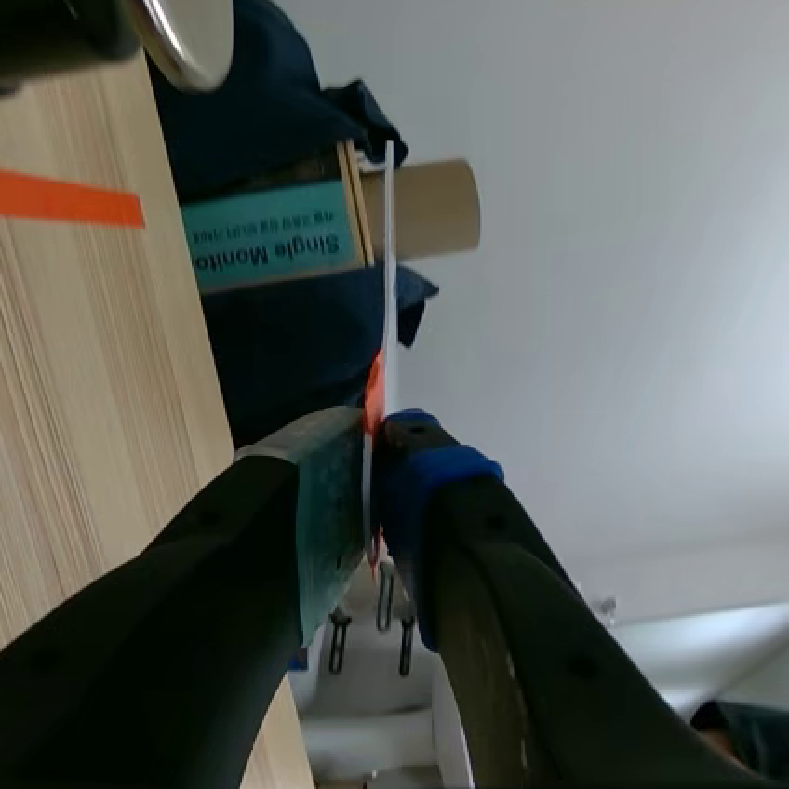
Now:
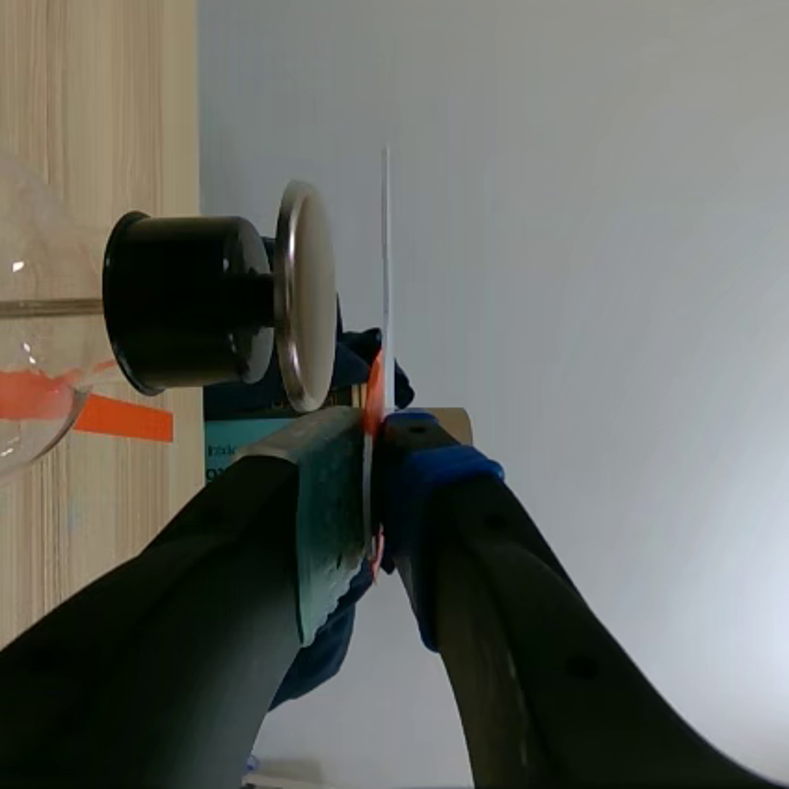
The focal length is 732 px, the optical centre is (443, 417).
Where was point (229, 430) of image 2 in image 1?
[213, 213]
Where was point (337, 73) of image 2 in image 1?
out of view
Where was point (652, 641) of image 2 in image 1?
[683, 390]
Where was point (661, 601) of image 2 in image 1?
[691, 351]
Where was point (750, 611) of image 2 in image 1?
[782, 351]
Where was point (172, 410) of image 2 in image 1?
[136, 191]
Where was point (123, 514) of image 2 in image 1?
[102, 310]
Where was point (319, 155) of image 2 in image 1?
out of view
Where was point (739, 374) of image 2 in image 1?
[771, 92]
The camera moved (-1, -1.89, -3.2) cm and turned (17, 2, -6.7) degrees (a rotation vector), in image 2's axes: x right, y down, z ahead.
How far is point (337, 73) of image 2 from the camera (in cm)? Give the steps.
Match in image 1: out of view, so can't triangulate
Estimated depth ~ 89.7 cm
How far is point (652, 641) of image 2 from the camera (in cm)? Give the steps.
Match in image 1: (683, 390)
Lens distortion: small
With the camera's turn undone = (683, 390) rotated by (-17, -2, 6.7) degrees = (652, 638)
Shift in y = 638 - 641 = -3 px, too small to triangulate
Estimated depth ~ 161.8 cm
